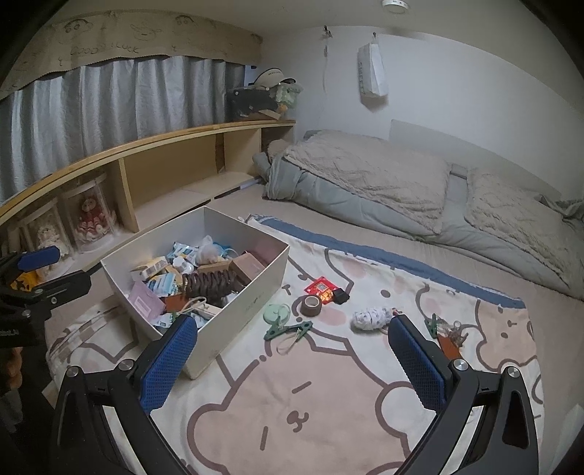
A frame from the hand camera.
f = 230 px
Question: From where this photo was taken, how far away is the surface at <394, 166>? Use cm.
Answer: 83.2 centimeters.

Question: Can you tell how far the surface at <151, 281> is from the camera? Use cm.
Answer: 38.3 centimeters.

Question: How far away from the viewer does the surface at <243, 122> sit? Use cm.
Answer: 85.6 centimeters.

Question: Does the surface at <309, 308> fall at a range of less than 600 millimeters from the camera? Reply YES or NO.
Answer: YES.

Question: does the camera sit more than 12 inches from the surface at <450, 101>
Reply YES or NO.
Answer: YES.

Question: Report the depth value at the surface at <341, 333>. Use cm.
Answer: 41.0 centimeters.

